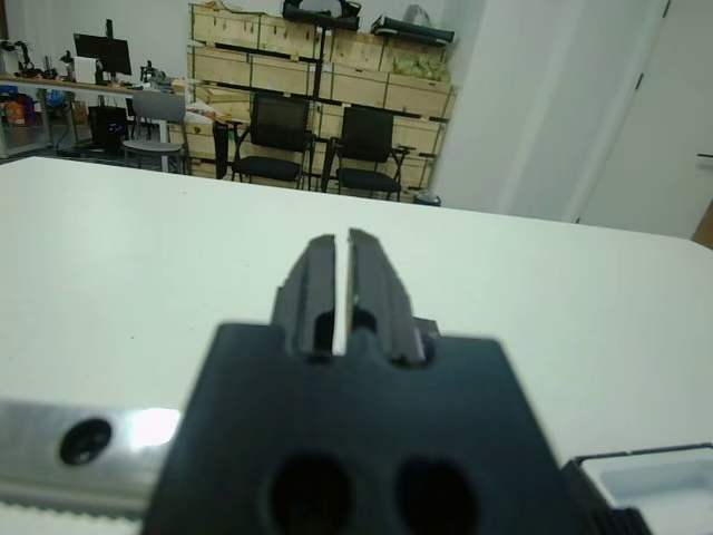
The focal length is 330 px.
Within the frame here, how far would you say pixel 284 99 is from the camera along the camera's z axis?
247.5 centimetres

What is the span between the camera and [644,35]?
7.318ft

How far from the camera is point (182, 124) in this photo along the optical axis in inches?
102.59

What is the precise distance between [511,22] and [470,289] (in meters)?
2.901

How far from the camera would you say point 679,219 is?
1.977 metres

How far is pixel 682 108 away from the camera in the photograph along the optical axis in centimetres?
199.5

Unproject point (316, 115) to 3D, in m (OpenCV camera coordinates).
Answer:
(-0.165, -1.278, 2.728)

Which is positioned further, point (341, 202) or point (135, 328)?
point (341, 202)

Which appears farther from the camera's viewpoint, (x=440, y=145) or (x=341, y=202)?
(x=440, y=145)

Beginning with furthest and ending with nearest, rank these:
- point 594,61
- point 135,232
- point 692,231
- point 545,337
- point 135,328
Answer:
1. point 594,61
2. point 692,231
3. point 135,232
4. point 545,337
5. point 135,328

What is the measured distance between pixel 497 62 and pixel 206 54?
225.3 centimetres

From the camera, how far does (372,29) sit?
2569 mm

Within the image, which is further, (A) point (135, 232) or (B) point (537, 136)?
(B) point (537, 136)

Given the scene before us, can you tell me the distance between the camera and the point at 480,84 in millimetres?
2532

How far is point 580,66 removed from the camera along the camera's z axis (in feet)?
7.814

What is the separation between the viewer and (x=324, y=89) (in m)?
2.680

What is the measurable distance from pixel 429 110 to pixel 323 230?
8.929 feet

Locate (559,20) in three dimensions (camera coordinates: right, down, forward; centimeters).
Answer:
(159.0, -177.4, 229.1)

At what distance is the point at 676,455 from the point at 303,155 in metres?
2.710

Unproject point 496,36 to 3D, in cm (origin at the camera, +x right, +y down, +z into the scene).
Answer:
(116.8, -170.8, 238.8)

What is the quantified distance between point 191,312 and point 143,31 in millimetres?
3952

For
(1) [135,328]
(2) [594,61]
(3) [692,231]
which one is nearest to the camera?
(1) [135,328]

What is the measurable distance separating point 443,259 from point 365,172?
2390 millimetres
